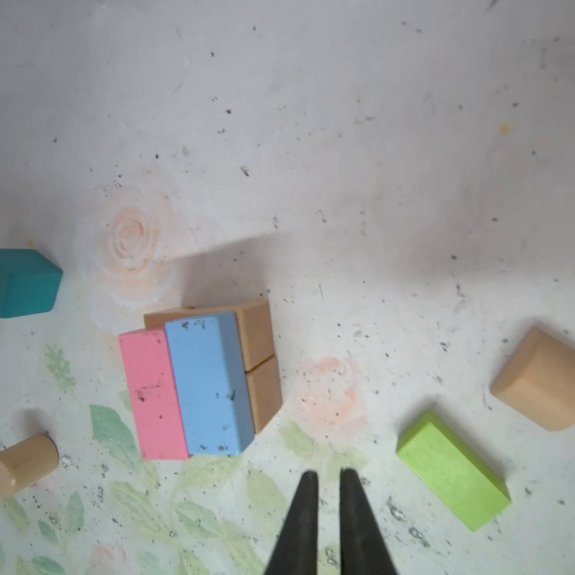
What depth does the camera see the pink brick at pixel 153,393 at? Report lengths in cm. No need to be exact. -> 15 cm
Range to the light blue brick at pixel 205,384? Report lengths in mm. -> 146 mm
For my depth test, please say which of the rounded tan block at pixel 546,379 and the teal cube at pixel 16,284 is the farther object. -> the teal cube
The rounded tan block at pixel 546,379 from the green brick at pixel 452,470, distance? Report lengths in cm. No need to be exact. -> 6 cm
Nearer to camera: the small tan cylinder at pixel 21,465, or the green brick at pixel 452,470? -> the green brick
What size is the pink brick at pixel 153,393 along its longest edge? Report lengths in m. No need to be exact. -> 0.06 m
